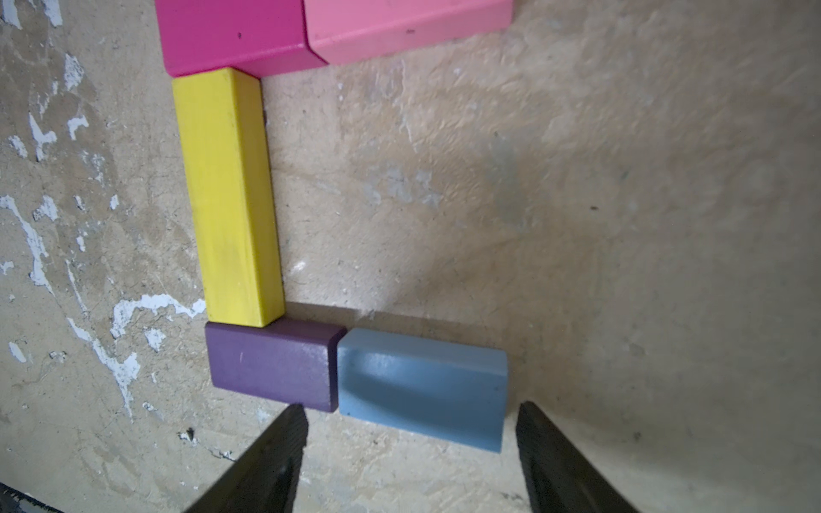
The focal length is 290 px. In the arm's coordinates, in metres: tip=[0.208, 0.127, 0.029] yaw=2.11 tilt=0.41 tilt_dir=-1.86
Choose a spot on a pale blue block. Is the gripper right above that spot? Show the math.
Pale blue block: pixel (420, 385)
Where the gripper would land: (416, 404)
Error right in the image ~ 0.002 m
Error up in the image ~ 0.007 m
Image right, in the arm's axes = (cos(yaw), sin(yaw)) = (cos(2.11), sin(2.11)) = (-0.513, 0.858)
Image up, in the arm's axes = (-sin(yaw), cos(yaw)) = (-0.858, -0.513)
Move = error right * image right + error up * image up = 0.002 * (-0.513, 0.858) + 0.007 * (-0.858, -0.513) = (-0.007, -0.002) m
Target = tip + move = (0.208, 0.127) + (-0.007, -0.002) = (0.201, 0.125) m
Length of the move = sqrt((-0.007)**2 + (-0.002)**2) = 0.007 m
Lined up (within 0.02 m)? 0.007 < 0.02, so yes
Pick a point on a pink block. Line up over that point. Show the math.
Pink block: pixel (249, 36)
Where the gripper would land: (416, 404)
Error right in the image ~ -0.056 m
Error up in the image ~ 0.115 m
Image right, in the arm's axes = (cos(yaw), sin(yaw)) = (cos(2.11), sin(2.11)) = (-0.513, 0.858)
Image up, in the arm's axes = (-sin(yaw), cos(yaw)) = (-0.858, -0.513)
Move = error right * image right + error up * image up = -0.056 * (-0.513, 0.858) + 0.115 * (-0.858, -0.513) = (-0.070, -0.107) m
Target = tip + move = (0.208, 0.127) + (-0.070, -0.107) = (0.138, 0.020) m
Length of the move = sqrt((-0.070)**2 + (-0.107)**2) = 0.128 m
Lined up already (within 0.02 m)? 0.128 >= 0.02, so no
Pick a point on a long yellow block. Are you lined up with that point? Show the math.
Long yellow block: pixel (218, 98)
Where the gripper would land: (416, 404)
Error right in the image ~ -0.072 m
Error up in the image ~ 0.099 m
Image right, in the arm's axes = (cos(yaw), sin(yaw)) = (cos(2.11), sin(2.11)) = (-0.513, 0.858)
Image up, in the arm's axes = (-sin(yaw), cos(yaw)) = (-0.858, -0.513)
Move = error right * image right + error up * image up = -0.072 * (-0.513, 0.858) + 0.099 * (-0.858, -0.513) = (-0.048, -0.113) m
Target = tip + move = (0.208, 0.127) + (-0.048, -0.113) = (0.160, 0.014) m
Length of the move = sqrt((-0.048)**2 + (-0.113)**2) = 0.123 m
Lined up (within 0.02 m)? 0.123 >= 0.02, so no
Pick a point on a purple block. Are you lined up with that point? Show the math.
Purple block: pixel (275, 362)
Where the gripper would land: (416, 404)
Error right in the image ~ -0.058 m
Error up in the image ~ 0.006 m
Image right, in the arm's axes = (cos(yaw), sin(yaw)) = (cos(2.11), sin(2.11)) = (-0.513, 0.858)
Image up, in the arm's axes = (-sin(yaw), cos(yaw)) = (-0.858, -0.513)
Move = error right * image right + error up * image up = -0.058 * (-0.513, 0.858) + 0.006 * (-0.858, -0.513) = (0.025, -0.053) m
Target = tip + move = (0.208, 0.127) + (0.025, -0.053) = (0.233, 0.074) m
Length of the move = sqrt(0.025**2 + (-0.053)**2) = 0.059 m
Lined up (within 0.02 m)? 0.059 >= 0.02, so no
